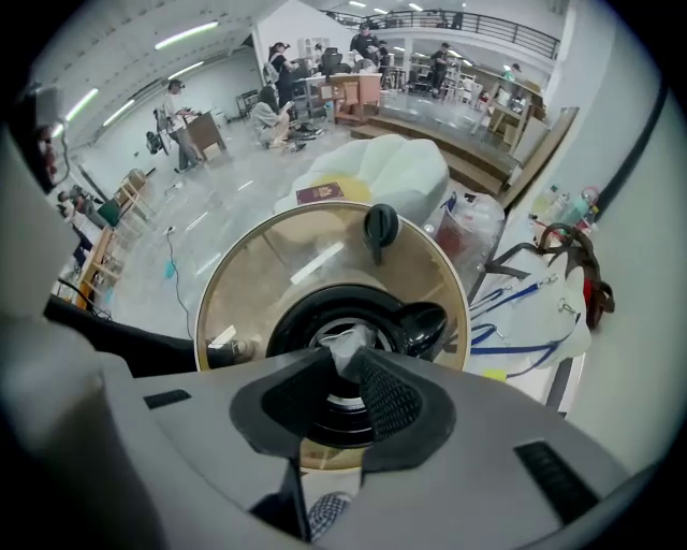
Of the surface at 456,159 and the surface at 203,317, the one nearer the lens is the surface at 203,317.
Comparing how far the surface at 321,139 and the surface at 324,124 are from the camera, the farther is the surface at 324,124.
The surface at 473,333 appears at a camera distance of 0.37 m.
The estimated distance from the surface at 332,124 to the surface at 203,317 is 3.07 m.
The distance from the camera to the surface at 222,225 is 1.16 m.
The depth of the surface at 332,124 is 2.09 m.
